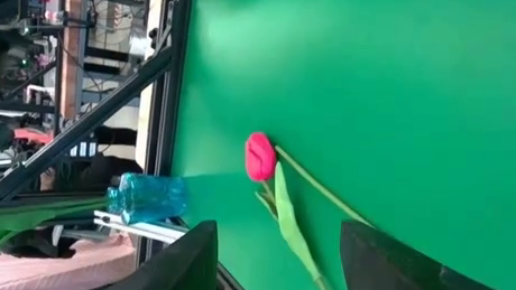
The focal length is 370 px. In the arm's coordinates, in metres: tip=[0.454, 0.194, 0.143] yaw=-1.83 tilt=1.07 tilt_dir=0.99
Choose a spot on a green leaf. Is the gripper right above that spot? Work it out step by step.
Green leaf: at (292, 234)
Where the gripper would land: (513, 196)
Offset right in the picture ≈ -0.149 m
Offset up in the picture ≈ -0.050 m
Picture right, in the arm's axes = (cos(yaw), sin(yaw)) = (cos(-1.83), sin(-1.83)) = (-0.256, -0.967)
Picture up, in the arm's axes = (-sin(yaw), cos(yaw)) = (0.967, -0.256)
Move = offset right × picture right + offset up × picture up = -0.149 × (-0.256, -0.967) + (-0.050) × (0.967, -0.256) = (-0.010, 0.157) m
Goal = tip + move = (0.454, 0.194) + (-0.010, 0.157) = (0.444, 0.351) m
Distance to move = √((-0.010)² + 0.157²) = 0.157 m
Lined up (within 0.02 m)? 0.157 ≥ 0.02, so no
